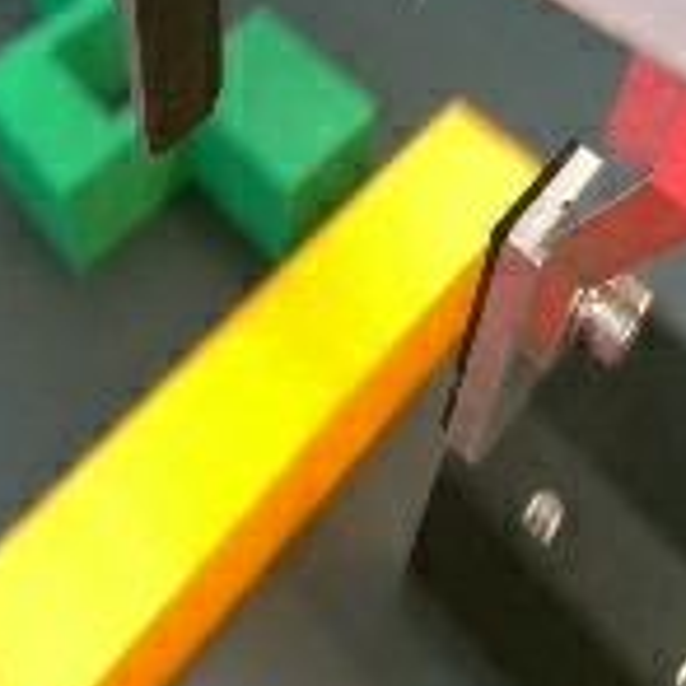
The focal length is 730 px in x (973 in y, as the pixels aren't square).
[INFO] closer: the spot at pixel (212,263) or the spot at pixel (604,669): The spot at pixel (604,669)
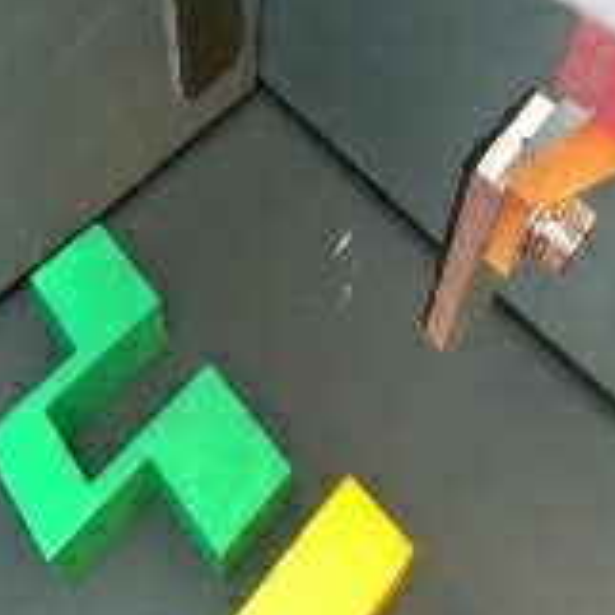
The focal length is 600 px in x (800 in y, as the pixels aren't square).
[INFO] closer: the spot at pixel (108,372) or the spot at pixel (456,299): The spot at pixel (456,299)
